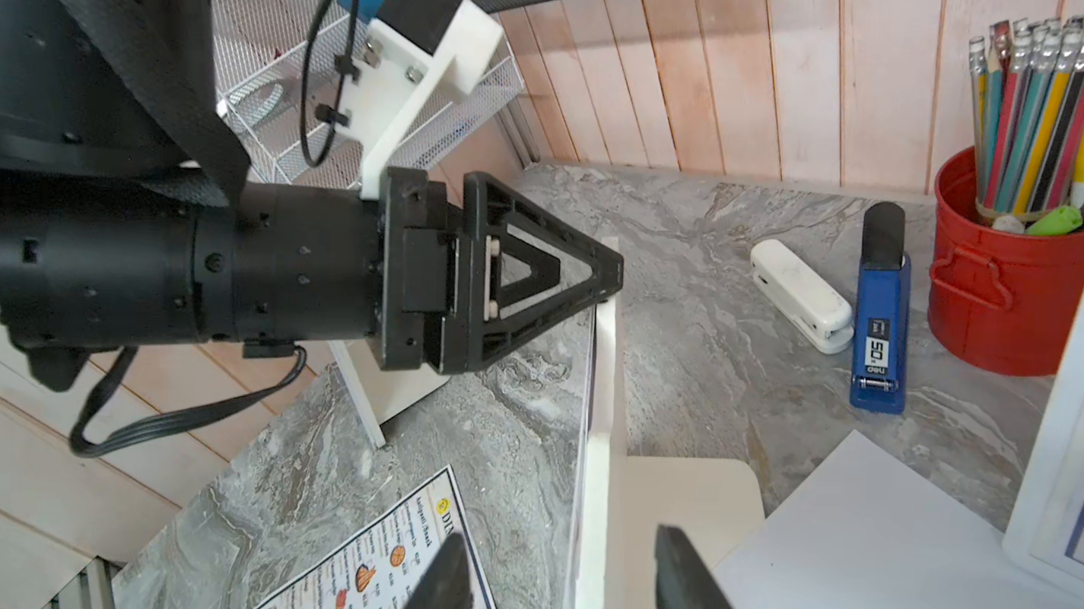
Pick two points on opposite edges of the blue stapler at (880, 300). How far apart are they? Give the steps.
Actual size ≈ 15.5 cm
Edges: (876, 411), (885, 202)
Apparent size = √((885 - 876)² + (411 - 202)²) = 209 px
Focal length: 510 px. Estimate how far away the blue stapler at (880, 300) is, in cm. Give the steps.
Depth = focal length × actual size / apparent size = 510 × 15.5 / 209 = 37.8 cm
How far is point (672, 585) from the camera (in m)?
0.079
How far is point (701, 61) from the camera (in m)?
0.580
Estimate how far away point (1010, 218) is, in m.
0.290
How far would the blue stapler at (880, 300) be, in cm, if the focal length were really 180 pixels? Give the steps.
Depth = focal length × actual size / apparent size = 180 × 15.5 / 209 = 13.3 cm
